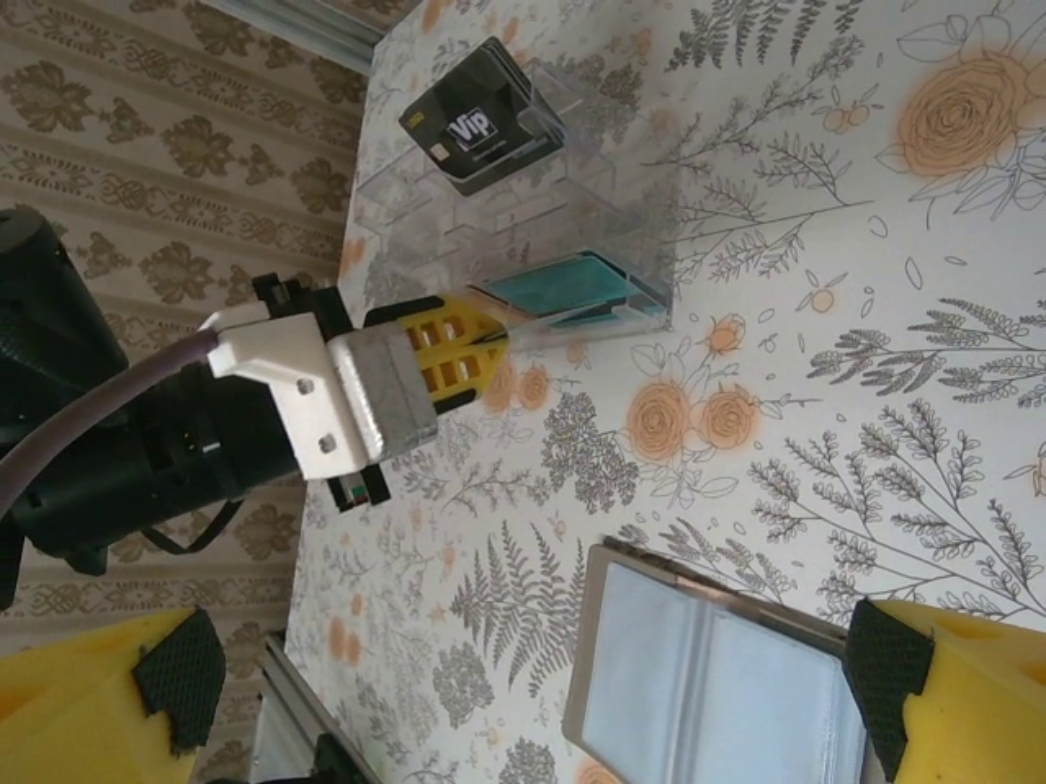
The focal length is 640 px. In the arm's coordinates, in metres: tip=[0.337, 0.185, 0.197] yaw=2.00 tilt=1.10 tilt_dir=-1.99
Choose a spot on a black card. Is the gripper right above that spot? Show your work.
Black card: pixel (466, 126)
Spot straight below the gripper: (994, 598)
Offset right in the image ≈ -0.150 m
Offset up in the image ≈ 0.227 m
Image right, in the arm's axes = (cos(yaw), sin(yaw)) = (cos(2.00), sin(2.00)) = (-0.416, 0.909)
Image up, in the arm's axes = (-sin(yaw), cos(yaw)) = (-0.909, -0.416)
Move = offset right · image right + offset up · image up = -0.150 · (-0.416, 0.909) + 0.227 · (-0.909, -0.416) = (-0.144, -0.231) m
Target = tip + move = (0.337, 0.185) + (-0.144, -0.231) = (0.193, -0.046) m
Distance to move = √((-0.144)² + (-0.231)²) = 0.272 m
Lined up (within 0.02 m)? 0.272 ≥ 0.02, so no
